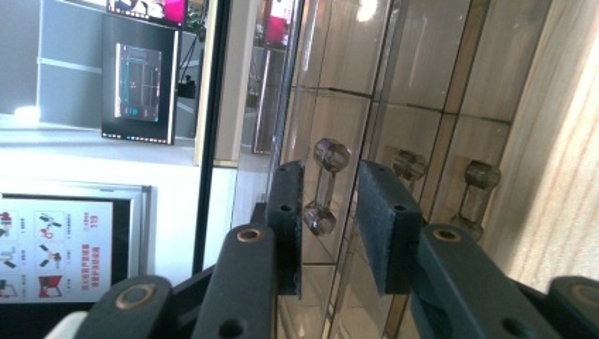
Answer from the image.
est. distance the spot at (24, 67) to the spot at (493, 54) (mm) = 2481
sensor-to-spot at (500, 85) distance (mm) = 128
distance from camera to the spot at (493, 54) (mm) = 123
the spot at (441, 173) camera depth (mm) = 131
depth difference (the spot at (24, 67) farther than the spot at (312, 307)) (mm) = 1683
